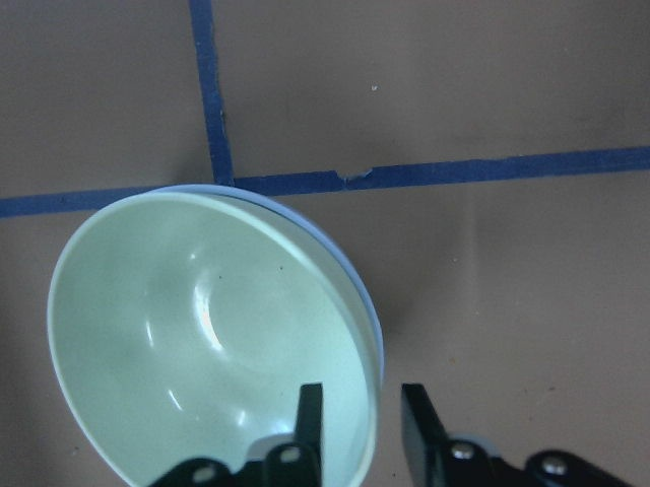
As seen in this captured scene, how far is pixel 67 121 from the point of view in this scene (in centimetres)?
22.8

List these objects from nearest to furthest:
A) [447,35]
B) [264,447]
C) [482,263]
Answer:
1. [264,447]
2. [447,35]
3. [482,263]

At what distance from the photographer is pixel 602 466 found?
238 mm

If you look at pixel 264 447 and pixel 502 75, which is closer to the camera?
pixel 264 447

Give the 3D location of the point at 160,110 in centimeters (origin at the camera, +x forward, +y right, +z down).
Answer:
(22.1, -7.8, -6.2)

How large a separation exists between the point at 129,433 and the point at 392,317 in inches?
5.06

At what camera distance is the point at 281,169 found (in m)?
0.221

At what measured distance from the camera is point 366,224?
0.222m

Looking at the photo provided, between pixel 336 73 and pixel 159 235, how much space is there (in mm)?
102

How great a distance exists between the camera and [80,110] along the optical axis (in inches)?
8.89

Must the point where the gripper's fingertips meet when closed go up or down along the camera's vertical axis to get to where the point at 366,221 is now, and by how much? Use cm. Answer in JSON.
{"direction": "up", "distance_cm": 6.8}

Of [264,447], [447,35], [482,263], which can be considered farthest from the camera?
[482,263]

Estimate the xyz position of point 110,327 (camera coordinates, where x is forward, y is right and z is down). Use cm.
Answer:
(20.1, -9.2, 3.6)

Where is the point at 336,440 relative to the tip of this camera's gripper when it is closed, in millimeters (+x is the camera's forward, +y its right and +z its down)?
(19, -8, 17)

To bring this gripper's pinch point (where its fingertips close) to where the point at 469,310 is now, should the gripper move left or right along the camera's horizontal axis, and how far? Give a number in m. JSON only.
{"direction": "right", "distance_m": 0.057}

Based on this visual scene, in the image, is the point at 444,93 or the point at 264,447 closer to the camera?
the point at 264,447

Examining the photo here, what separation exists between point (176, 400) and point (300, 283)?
0.078 m

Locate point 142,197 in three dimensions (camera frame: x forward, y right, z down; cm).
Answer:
(15.5, -6.0, -1.5)

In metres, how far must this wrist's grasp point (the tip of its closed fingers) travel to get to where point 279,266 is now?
0.076

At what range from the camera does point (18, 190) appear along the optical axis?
0.241 meters

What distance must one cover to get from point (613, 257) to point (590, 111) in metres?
0.066

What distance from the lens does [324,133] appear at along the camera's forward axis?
0.214m

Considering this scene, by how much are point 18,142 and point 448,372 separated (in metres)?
0.243

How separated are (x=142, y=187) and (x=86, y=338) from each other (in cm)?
7.7

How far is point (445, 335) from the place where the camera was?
0.231m

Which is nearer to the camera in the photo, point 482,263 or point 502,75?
point 502,75

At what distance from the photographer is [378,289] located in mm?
230
